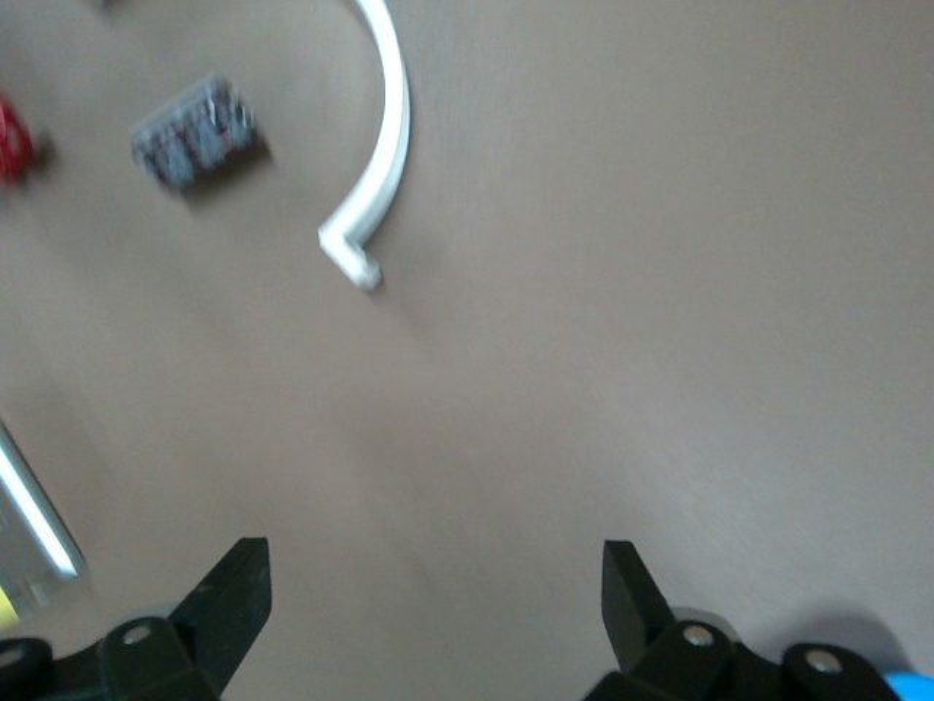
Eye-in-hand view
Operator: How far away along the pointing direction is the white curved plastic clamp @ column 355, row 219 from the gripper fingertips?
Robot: Approximately 8.7 cm.
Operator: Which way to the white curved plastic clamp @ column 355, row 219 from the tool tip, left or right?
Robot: Left.
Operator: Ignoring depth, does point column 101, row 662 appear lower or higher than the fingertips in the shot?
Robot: Lower.
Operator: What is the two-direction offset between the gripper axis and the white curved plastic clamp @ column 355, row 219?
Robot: 3.9 cm left, 11.3 cm up.
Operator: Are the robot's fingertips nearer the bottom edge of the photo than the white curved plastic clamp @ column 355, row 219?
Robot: Yes.
